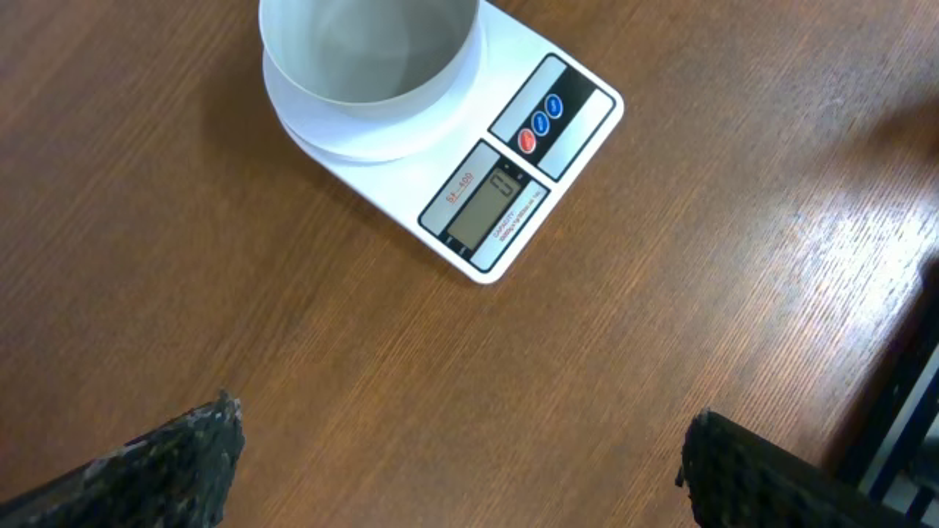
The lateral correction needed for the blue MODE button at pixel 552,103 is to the right.
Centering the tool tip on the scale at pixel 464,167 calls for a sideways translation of 0.004 m to the left.
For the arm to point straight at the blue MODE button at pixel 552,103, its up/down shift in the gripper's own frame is 0.031 m up.
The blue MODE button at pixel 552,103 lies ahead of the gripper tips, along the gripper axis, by 0.250 m.
